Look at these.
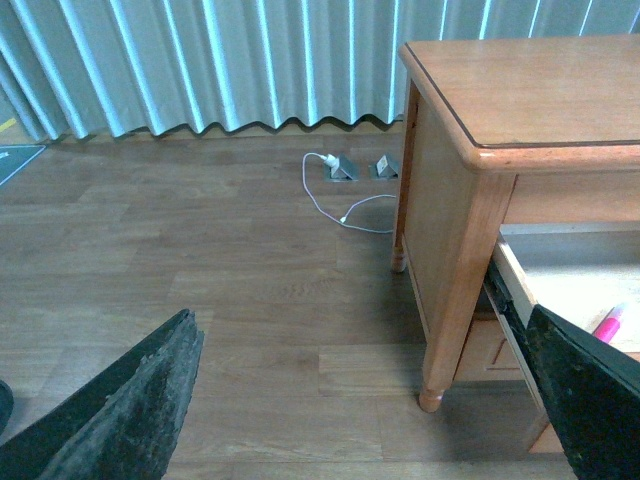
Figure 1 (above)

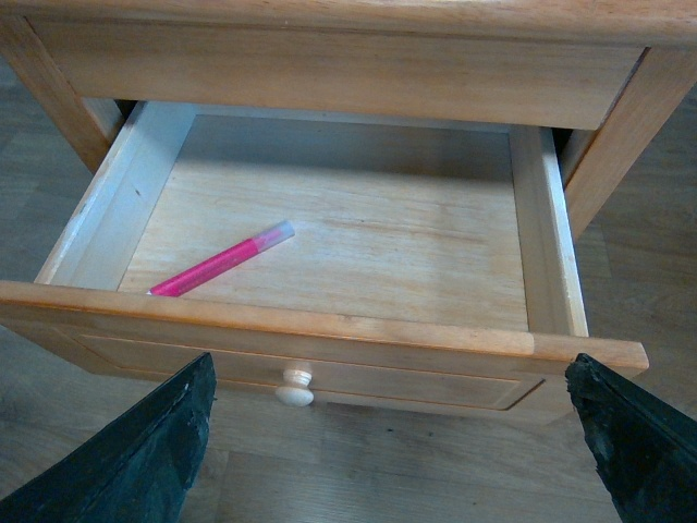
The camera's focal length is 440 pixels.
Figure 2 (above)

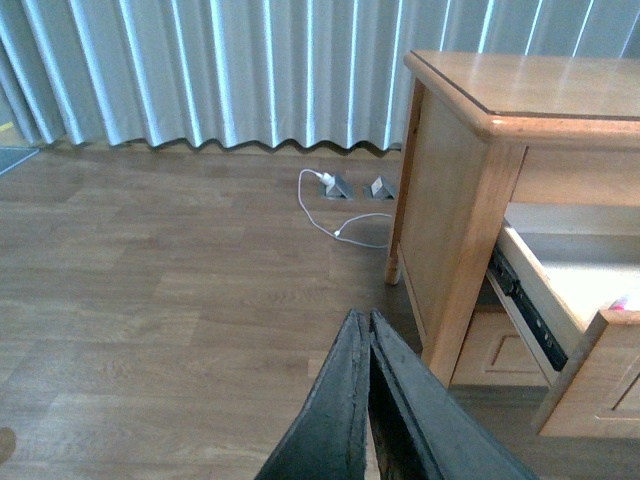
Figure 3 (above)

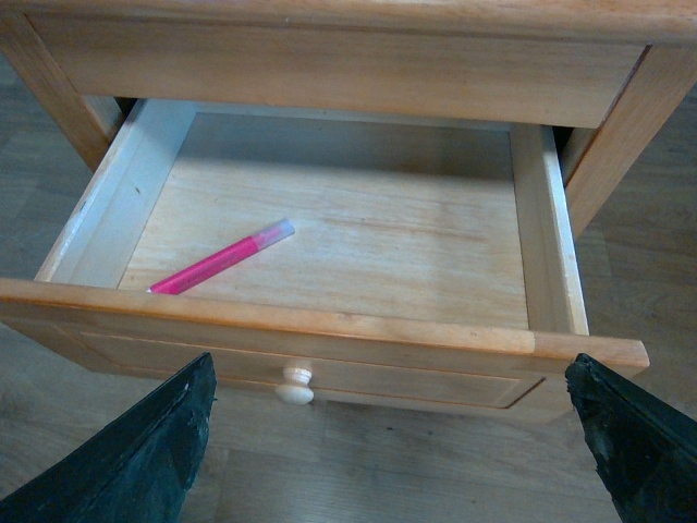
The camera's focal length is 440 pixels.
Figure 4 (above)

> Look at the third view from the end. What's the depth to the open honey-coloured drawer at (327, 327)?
~215 millimeters
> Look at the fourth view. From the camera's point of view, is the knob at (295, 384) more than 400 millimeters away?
no
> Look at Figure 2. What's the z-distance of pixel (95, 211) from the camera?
~313 millimeters
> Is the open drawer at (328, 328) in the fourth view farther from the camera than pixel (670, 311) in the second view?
no
